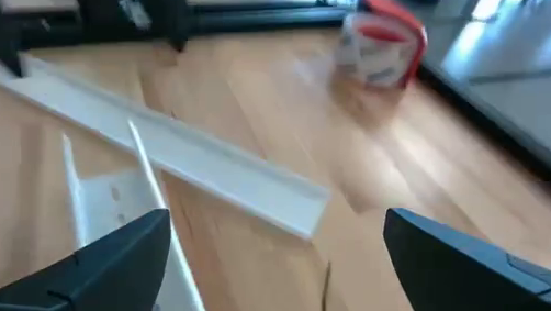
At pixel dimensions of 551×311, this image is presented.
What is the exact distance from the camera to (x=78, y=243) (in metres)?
0.230

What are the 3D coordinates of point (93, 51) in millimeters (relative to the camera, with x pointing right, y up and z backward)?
(-210, 121, -399)

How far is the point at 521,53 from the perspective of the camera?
258.2 cm

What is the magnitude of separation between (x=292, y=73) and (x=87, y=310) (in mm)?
388

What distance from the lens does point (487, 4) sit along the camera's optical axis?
9.985ft

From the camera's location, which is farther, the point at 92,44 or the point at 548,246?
the point at 92,44

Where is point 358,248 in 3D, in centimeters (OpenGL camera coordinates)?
(6.0, -6.8, -25.8)

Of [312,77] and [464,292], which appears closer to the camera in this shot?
[464,292]

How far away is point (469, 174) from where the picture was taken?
333 mm

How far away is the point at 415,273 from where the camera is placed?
0.299 ft

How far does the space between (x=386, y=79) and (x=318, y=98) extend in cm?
8.4

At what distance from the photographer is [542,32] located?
2.909m

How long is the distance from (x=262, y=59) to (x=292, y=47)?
0.053 m

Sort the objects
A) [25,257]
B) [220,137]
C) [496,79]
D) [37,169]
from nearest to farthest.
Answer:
1. [25,257]
2. [37,169]
3. [220,137]
4. [496,79]

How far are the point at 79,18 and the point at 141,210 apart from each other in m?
0.289

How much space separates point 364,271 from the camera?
0.245 m

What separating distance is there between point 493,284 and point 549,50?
336.7cm

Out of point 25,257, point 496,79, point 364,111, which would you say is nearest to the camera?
point 25,257

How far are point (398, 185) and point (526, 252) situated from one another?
103mm

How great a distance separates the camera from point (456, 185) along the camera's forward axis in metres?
0.320

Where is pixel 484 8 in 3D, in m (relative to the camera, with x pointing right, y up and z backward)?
(1.722, 1.213, -3.018)

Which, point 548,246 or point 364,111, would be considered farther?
point 364,111

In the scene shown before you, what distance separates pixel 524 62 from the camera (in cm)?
249.0
